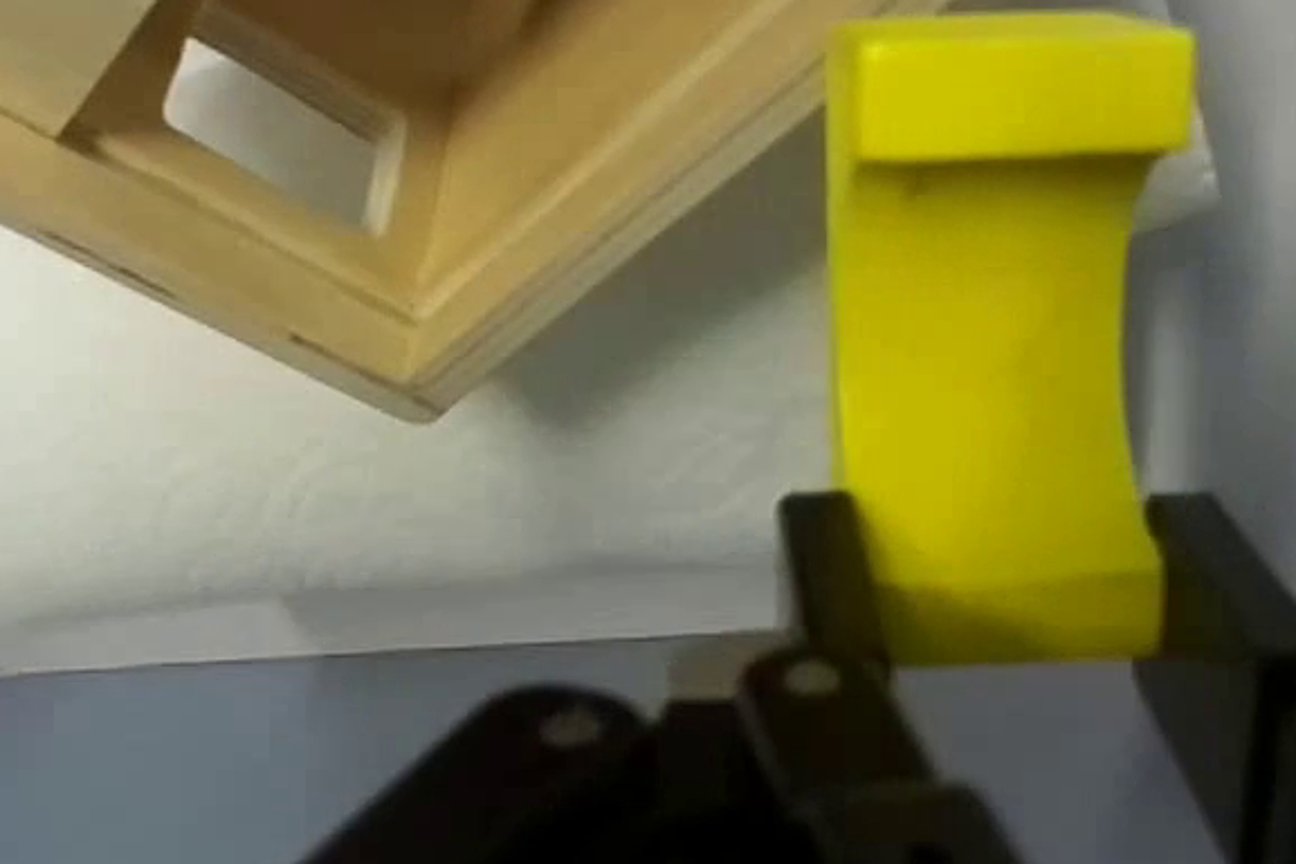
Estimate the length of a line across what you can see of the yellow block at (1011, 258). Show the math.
Real size ≈ 6.3 cm
Opposite edges: (1011, 16), (1011, 658)
Size in the image = 658 − 16 = 642 px
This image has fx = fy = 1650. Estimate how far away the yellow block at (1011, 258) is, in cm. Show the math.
Depth = focal length × real size ÷ size in the image = 1650 × 6.3 ÷ 642 = 16.2 cm
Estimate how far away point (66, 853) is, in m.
0.57
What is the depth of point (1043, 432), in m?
0.17
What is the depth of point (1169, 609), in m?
0.16
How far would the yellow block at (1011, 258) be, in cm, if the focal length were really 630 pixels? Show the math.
Depth = focal length × real size ÷ size in the image = 630 × 6.3 ÷ 642 = 6.2 cm
